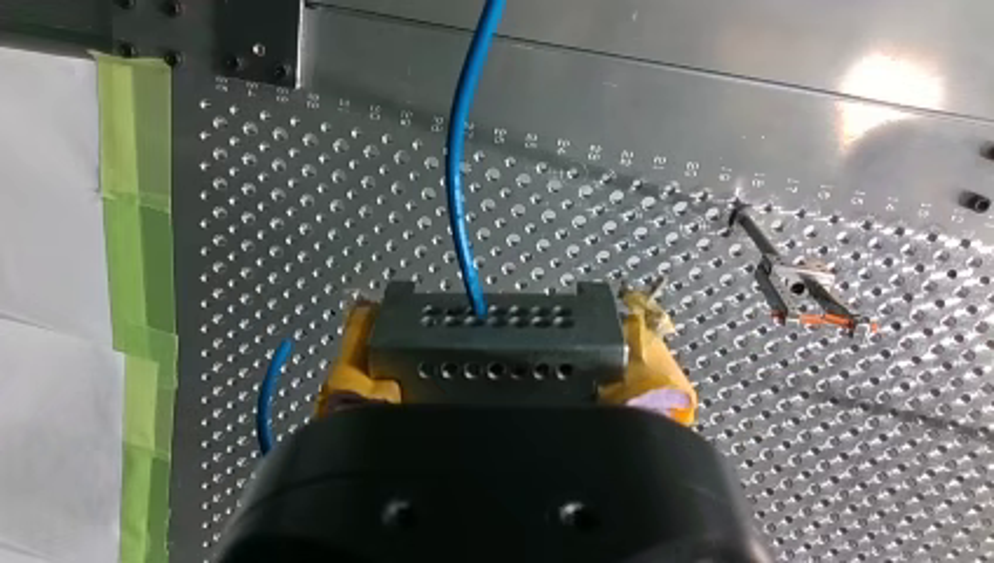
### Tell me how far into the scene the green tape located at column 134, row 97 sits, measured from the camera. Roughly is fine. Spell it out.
Four hundred seventy-six millimetres

